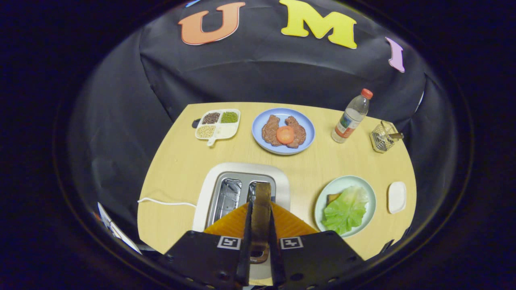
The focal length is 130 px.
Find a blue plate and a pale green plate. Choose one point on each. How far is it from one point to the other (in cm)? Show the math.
Blue plate: pixel (258, 121), depth ≈ 44.0 cm
Pale green plate: pixel (365, 187), depth ≈ 27.2 cm
Offset in the image plane ≈ 39.8 cm
Depth offset = 44.0 − 27.2 = 16.8 cm
Total distance = √(offset in the image plane² + depth offset²) = √(39.8² + 16.8²) = 43.2 cm
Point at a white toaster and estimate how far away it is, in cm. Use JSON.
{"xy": [282, 175], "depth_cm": 16.8}
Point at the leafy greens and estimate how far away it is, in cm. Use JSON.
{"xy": [346, 209], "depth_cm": 23.3}
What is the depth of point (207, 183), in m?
0.163
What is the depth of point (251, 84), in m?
0.562
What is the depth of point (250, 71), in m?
0.501
